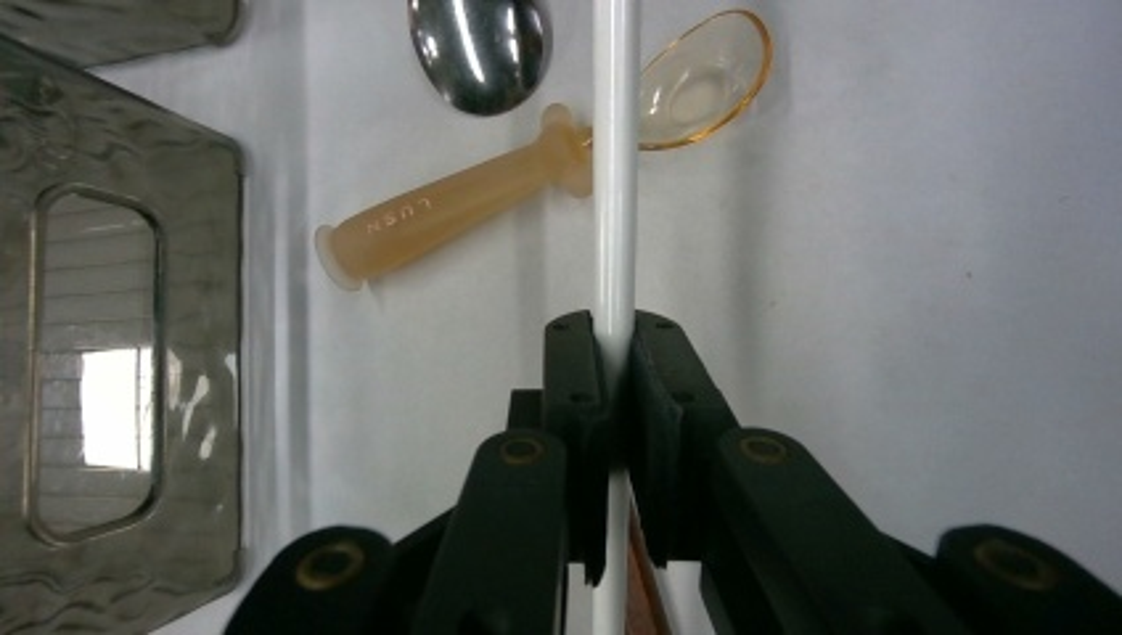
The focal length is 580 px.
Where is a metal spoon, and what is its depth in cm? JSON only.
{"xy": [480, 38], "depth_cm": 16.3}
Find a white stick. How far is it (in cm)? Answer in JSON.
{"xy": [617, 183], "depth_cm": 8.6}
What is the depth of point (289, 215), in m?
0.186
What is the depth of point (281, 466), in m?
0.182
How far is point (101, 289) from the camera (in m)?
0.144
